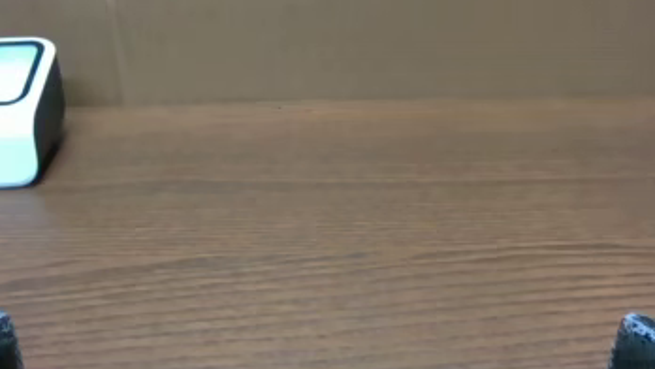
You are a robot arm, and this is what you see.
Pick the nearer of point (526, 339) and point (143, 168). Point (526, 339).
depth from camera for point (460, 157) Roughly 21 inches.
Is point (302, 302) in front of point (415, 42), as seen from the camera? Yes.
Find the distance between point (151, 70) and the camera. Roughly 24 inches.
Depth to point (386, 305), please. Roughly 15 inches.
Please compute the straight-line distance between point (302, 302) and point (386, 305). Roughly 2 inches.
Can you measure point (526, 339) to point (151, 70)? Roughly 18 inches.
